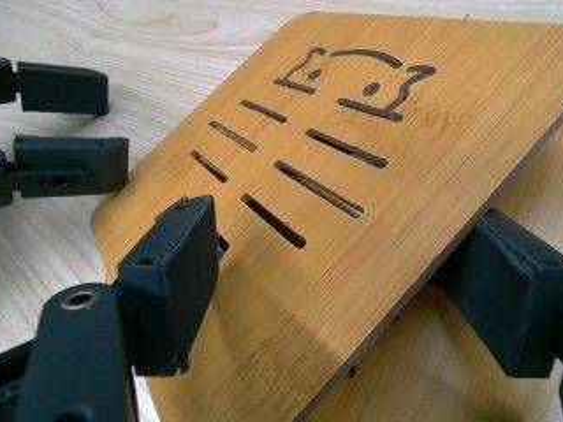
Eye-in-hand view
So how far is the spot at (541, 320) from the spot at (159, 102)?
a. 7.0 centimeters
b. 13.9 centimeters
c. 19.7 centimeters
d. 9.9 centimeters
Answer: c. 19.7 centimeters
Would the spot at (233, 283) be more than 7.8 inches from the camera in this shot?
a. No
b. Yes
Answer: a. No
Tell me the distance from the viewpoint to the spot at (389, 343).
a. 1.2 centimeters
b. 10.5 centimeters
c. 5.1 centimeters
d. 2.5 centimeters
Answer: b. 10.5 centimeters
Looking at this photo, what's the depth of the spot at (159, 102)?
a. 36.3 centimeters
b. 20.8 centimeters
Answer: b. 20.8 centimeters
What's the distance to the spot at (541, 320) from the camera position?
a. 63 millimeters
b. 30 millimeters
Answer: a. 63 millimeters
